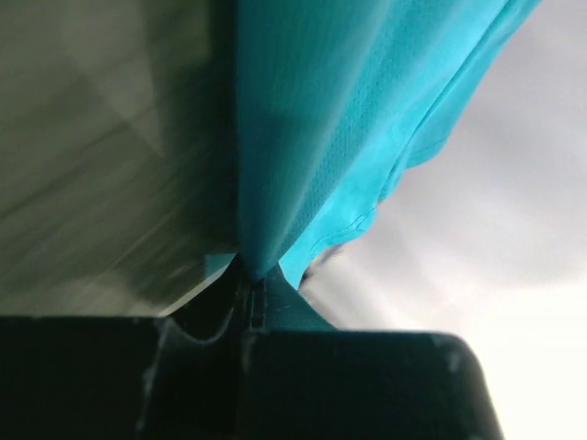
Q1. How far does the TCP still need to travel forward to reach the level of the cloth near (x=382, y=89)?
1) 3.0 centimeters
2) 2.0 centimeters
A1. 1) 3.0 centimeters

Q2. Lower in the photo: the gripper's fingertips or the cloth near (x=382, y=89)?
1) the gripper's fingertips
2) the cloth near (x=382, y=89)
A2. 1) the gripper's fingertips

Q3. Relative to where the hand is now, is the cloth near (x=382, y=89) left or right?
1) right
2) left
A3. 1) right

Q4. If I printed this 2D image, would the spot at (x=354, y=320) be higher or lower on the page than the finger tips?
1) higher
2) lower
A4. 2) lower

